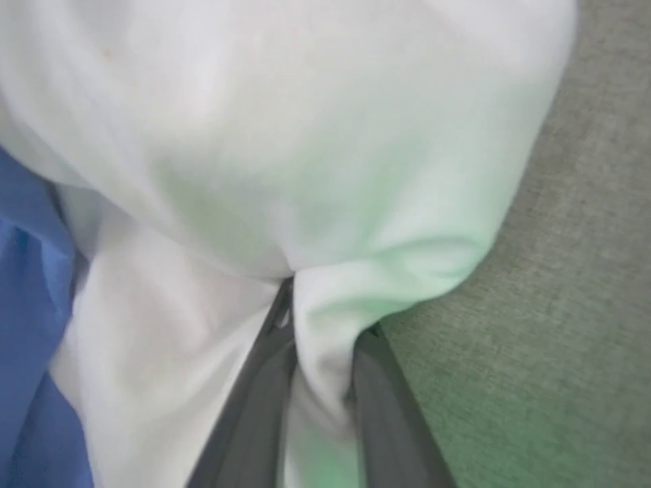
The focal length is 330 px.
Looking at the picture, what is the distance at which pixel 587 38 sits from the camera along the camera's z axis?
9.3cm

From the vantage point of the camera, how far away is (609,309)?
0.274 ft

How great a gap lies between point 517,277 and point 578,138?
42mm

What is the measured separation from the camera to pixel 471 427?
3.49 inches

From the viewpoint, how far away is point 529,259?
8.9 centimetres

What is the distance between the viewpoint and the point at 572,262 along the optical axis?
8.7 cm

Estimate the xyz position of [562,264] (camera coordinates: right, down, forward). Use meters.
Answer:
(0.062, 0.005, 0.087)

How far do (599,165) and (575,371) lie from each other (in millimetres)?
54

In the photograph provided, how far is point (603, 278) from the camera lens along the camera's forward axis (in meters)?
0.085

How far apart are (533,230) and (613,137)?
3.3 centimetres

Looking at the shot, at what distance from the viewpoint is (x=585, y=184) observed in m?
0.088

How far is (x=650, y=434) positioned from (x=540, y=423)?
0.026m

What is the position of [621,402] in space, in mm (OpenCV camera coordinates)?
(73, 39, 81)

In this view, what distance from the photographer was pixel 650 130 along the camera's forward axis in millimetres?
86

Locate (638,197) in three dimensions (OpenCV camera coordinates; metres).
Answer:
(0.081, -0.012, 0.085)

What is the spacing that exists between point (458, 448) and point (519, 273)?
0.162 feet

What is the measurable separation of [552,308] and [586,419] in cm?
2.8

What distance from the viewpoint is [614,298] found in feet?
0.274
